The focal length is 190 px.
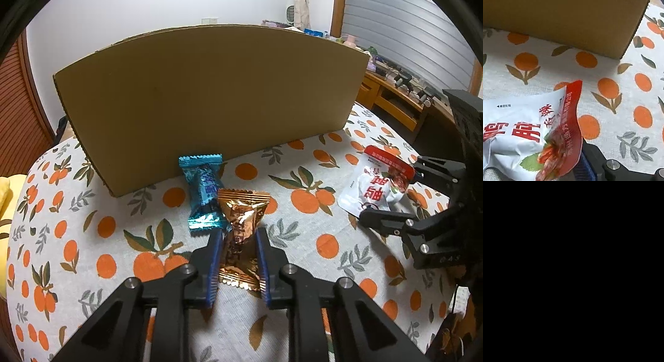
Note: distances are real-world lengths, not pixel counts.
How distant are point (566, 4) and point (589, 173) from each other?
4.84 inches

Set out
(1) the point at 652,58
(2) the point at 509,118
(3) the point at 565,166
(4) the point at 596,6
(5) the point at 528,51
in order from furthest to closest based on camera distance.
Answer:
1. (1) the point at 652,58
2. (5) the point at 528,51
3. (4) the point at 596,6
4. (2) the point at 509,118
5. (3) the point at 565,166

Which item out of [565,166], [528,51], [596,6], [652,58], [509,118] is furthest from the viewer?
[652,58]

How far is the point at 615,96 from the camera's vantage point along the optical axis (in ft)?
0.53

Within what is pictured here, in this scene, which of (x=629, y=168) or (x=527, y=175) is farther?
(x=629, y=168)

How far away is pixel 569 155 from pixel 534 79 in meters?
0.08

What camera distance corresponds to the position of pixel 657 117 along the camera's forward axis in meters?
0.16

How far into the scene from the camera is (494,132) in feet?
0.32

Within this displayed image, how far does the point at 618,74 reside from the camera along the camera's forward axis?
177mm

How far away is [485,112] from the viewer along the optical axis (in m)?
0.11

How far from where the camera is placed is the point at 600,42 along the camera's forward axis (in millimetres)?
172

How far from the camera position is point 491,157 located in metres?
0.10

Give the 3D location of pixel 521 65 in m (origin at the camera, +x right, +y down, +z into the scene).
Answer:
(-0.044, -0.021, 0.155)

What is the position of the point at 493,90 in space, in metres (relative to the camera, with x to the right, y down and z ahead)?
(-0.060, 0.000, 0.134)

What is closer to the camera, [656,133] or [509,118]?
[509,118]

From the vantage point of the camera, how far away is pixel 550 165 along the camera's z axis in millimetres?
89

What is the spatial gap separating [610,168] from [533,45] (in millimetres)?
130

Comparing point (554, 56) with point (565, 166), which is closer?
point (565, 166)

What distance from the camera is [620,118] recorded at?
0.15 meters

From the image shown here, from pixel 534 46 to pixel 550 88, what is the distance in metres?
0.05

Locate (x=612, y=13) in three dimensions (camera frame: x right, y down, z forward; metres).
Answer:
(0.035, -0.060, 0.145)

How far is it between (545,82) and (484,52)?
0.06m

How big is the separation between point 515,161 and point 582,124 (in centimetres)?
5.9
